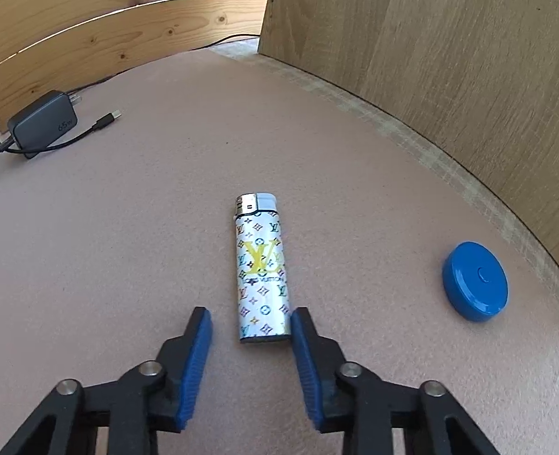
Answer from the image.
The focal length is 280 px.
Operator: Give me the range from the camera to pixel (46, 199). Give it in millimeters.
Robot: 145 mm
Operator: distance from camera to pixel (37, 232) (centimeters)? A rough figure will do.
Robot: 13 cm
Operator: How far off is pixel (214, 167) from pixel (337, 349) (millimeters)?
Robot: 132 mm
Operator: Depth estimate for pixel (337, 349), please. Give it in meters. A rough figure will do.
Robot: 0.09 m
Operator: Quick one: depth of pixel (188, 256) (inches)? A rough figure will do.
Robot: 5 in
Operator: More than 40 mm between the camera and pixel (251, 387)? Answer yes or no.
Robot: Yes
